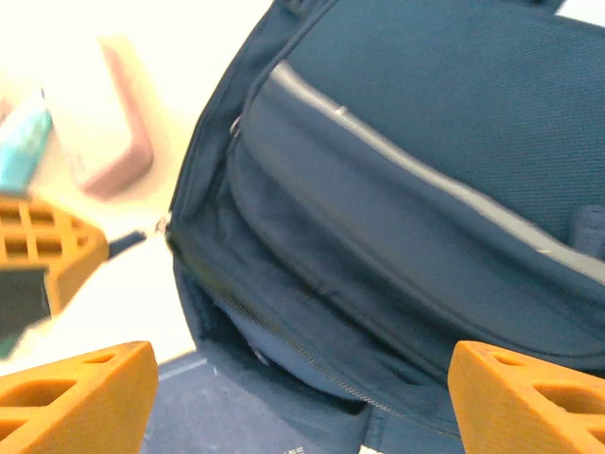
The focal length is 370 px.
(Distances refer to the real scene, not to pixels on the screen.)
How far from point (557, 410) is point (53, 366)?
3.73 inches

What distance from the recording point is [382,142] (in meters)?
0.201

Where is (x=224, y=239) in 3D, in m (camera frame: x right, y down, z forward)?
(-0.045, 0.009, 0.220)

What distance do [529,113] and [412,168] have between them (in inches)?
2.42

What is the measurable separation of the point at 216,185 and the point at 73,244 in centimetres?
9.2

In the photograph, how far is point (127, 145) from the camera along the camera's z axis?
0.976 ft

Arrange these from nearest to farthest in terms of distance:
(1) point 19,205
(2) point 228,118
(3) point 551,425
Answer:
1. (3) point 551,425
2. (1) point 19,205
3. (2) point 228,118

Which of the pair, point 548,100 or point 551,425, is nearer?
point 551,425

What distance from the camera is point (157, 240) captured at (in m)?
0.297

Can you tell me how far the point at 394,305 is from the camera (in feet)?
0.588

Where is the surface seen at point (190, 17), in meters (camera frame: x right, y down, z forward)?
(-0.106, -0.199, 0.355)

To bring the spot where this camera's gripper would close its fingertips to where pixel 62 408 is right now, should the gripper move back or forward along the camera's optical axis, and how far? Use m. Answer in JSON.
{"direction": "back", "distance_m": 0.032}

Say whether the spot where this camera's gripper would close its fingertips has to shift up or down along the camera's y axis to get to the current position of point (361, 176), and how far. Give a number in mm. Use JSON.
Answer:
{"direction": "up", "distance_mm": 60}

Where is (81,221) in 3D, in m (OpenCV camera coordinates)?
(-0.108, -0.001, 0.183)

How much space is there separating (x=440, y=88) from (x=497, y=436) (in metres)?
0.177

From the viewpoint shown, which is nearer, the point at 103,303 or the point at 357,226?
the point at 357,226

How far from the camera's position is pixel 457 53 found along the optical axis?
0.674ft

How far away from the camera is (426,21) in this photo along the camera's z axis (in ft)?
0.709

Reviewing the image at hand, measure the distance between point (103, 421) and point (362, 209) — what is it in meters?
0.147

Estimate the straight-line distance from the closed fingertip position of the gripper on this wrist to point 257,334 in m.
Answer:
0.097

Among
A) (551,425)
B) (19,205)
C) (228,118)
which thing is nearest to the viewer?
(551,425)

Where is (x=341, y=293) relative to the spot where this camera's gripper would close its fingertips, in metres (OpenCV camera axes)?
(0.020, 0.001, 0.095)

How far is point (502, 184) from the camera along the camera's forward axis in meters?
0.175

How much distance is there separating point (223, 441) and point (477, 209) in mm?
211

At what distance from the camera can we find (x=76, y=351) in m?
0.292

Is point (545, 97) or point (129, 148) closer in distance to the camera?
point (545, 97)

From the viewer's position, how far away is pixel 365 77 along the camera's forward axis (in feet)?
0.715
